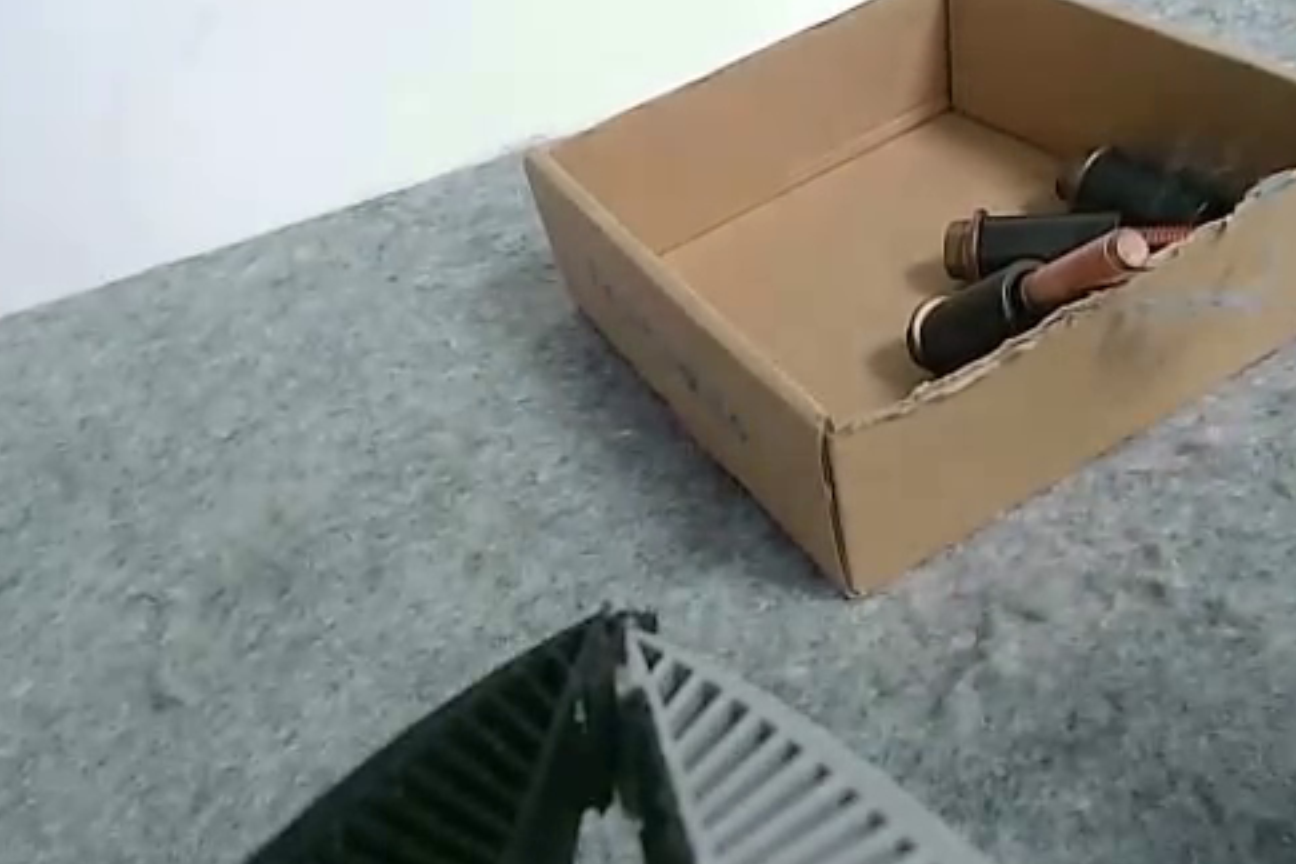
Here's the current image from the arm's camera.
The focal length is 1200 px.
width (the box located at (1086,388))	6.3 in
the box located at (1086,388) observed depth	9.9 in
